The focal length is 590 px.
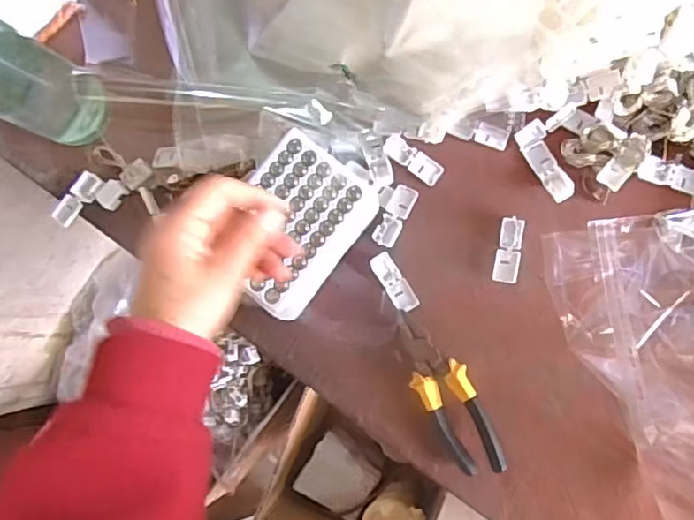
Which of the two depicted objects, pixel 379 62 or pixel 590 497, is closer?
pixel 590 497

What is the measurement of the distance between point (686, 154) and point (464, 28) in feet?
0.695

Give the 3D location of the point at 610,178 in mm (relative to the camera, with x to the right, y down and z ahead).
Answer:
(222, -67, 474)

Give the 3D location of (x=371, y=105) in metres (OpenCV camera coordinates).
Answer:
(0.026, -0.136, 0.532)

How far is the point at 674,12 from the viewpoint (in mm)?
453

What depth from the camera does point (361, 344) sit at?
0.522 meters

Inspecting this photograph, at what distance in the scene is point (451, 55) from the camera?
19.64 inches

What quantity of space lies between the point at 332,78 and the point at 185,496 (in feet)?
1.197

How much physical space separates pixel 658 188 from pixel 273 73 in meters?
0.357

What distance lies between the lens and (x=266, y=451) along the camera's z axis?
1243 mm

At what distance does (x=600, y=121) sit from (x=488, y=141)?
0.314 ft

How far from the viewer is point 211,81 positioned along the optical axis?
594 millimetres

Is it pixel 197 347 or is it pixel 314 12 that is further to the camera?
pixel 314 12

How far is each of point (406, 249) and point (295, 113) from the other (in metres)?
0.161

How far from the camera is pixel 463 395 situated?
0.482 m

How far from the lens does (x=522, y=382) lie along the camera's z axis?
49.3cm

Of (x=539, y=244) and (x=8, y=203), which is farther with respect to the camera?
(x=8, y=203)

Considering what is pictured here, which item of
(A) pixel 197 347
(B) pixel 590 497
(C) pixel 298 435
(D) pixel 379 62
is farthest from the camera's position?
(C) pixel 298 435

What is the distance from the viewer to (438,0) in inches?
19.38

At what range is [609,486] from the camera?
46.5cm

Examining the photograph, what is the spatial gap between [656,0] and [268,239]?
0.356m

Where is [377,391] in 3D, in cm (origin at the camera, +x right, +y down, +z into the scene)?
(3.1, 11.7, 51.9)

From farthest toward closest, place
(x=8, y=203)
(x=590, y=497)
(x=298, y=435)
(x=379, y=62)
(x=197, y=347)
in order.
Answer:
(x=298, y=435)
(x=8, y=203)
(x=379, y=62)
(x=590, y=497)
(x=197, y=347)
